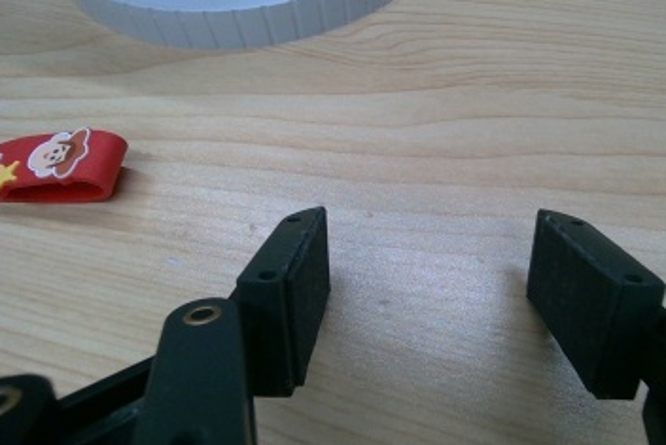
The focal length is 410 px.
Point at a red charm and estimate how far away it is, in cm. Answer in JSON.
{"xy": [59, 167], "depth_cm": 10.8}
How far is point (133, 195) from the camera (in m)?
0.121
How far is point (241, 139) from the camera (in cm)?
13.2
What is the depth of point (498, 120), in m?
0.137
